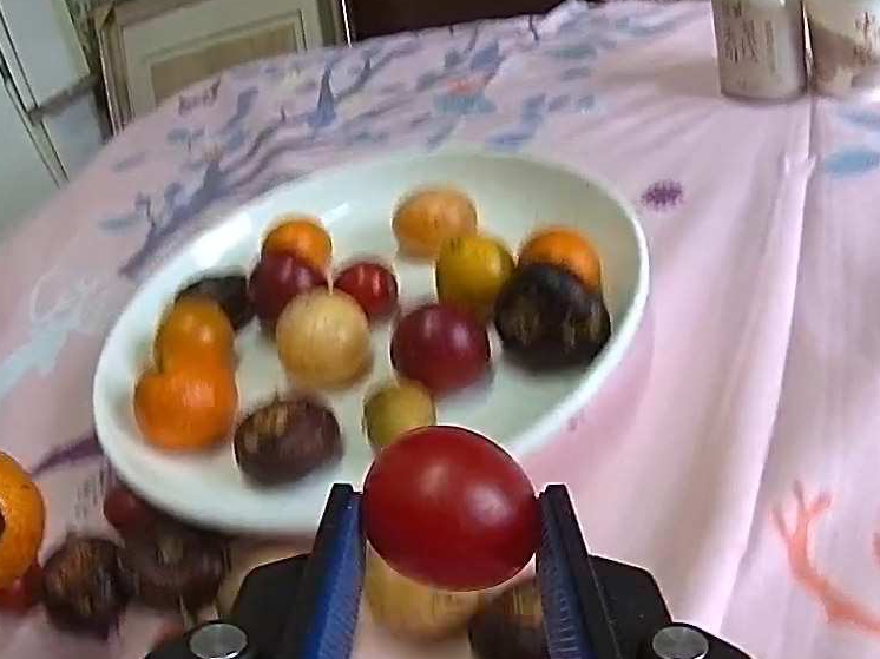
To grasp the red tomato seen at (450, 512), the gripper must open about 2.9 centimeters.
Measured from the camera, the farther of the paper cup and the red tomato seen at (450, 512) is the paper cup.
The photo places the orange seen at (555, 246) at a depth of 29.6 centimeters.
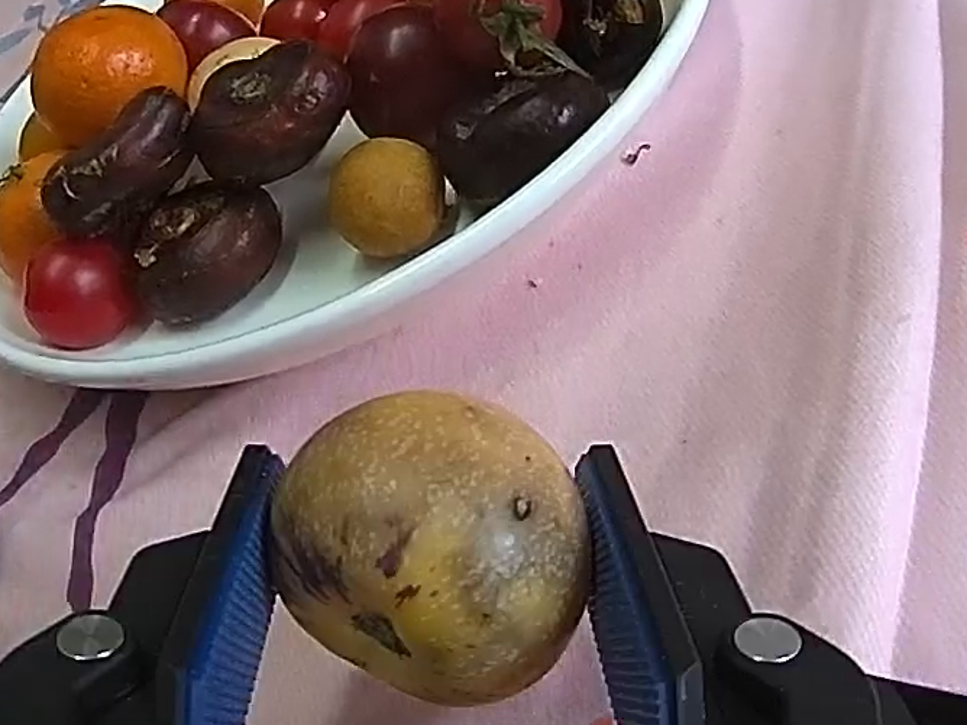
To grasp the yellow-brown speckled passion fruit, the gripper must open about 4.0 centimeters.
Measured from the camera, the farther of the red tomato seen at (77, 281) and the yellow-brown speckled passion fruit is the red tomato.
